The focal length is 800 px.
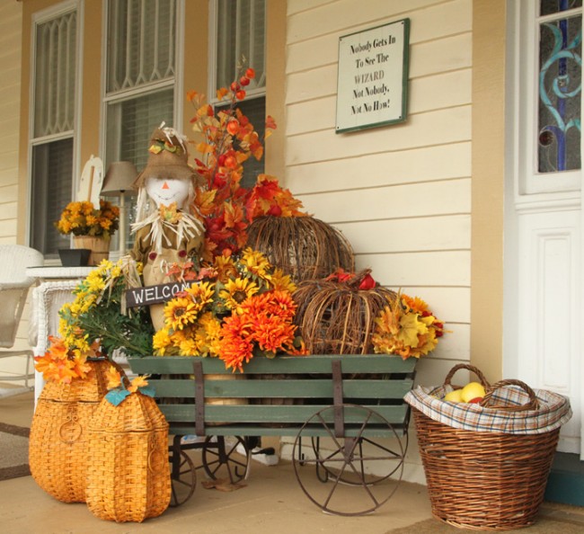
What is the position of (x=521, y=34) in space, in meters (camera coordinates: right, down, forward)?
(0.90, -0.91, 3.16)

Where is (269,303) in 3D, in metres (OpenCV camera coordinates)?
(-0.08, 0.13, 2.82)

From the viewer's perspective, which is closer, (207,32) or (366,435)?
(366,435)

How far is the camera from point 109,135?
5480 millimetres

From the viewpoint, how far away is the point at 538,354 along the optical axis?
3.10m

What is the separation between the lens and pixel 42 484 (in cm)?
293

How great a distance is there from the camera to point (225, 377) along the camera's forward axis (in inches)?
114

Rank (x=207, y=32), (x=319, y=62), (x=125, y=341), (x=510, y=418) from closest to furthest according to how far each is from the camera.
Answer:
(x=510, y=418), (x=125, y=341), (x=319, y=62), (x=207, y=32)

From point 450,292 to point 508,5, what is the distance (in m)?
1.14

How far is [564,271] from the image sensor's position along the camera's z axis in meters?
3.06

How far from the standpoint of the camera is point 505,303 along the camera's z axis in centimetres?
310

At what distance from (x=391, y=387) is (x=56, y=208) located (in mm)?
3889

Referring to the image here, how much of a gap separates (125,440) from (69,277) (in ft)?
5.93

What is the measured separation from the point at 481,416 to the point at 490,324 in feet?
2.14

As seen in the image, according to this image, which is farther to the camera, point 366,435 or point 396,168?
point 396,168

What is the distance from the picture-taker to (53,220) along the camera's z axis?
5957 mm

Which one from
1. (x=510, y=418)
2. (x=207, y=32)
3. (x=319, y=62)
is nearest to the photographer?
(x=510, y=418)

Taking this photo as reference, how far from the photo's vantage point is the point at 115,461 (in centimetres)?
263

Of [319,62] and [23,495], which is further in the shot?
[319,62]

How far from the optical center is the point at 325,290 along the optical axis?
9.52 ft

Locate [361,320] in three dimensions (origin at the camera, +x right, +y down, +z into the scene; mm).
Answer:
(246, 189, 2838)

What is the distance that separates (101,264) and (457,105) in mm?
1551

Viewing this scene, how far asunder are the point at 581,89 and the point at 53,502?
8.13 ft
